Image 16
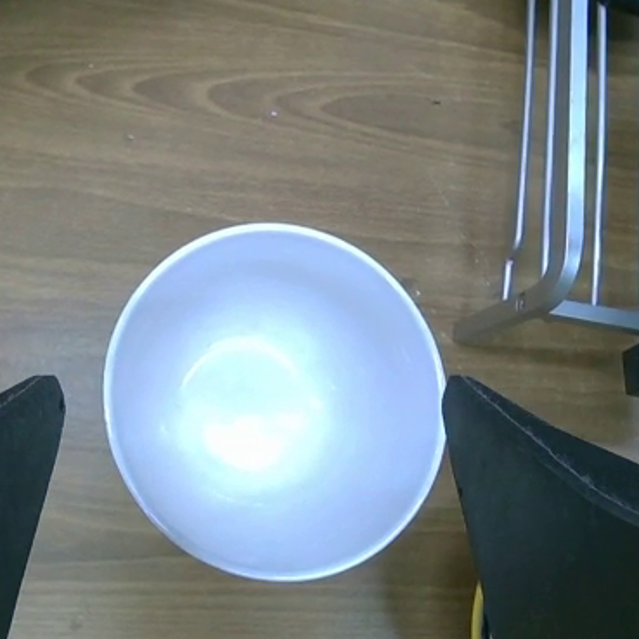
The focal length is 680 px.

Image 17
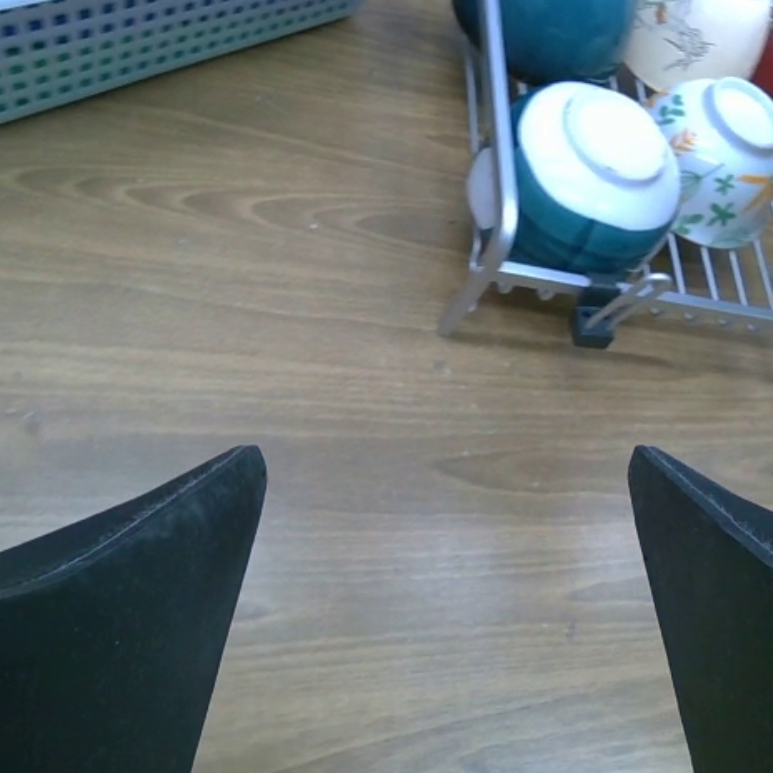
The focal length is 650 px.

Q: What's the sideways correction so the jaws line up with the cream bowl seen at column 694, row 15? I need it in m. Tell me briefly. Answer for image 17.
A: About 0.15 m right, I think.
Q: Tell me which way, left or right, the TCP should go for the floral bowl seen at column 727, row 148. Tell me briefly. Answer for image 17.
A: Right, judging by the image.
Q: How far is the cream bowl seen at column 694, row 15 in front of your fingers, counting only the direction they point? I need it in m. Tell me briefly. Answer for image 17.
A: Around 0.37 m to go.
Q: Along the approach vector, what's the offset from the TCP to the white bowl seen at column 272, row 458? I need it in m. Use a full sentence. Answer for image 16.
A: The white bowl seen at column 272, row 458 is 0.05 m ahead.
